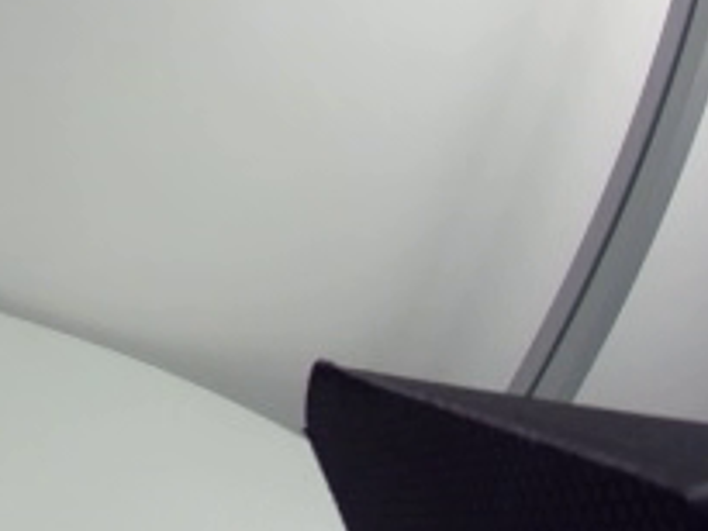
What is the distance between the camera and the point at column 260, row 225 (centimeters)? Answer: 85.9 centimeters
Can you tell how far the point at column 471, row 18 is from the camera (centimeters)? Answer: 86.8 centimeters
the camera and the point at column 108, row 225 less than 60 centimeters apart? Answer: nope
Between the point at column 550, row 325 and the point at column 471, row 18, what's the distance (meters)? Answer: 0.350 meters
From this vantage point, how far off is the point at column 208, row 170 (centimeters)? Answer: 81.7 centimeters
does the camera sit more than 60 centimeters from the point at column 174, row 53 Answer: yep
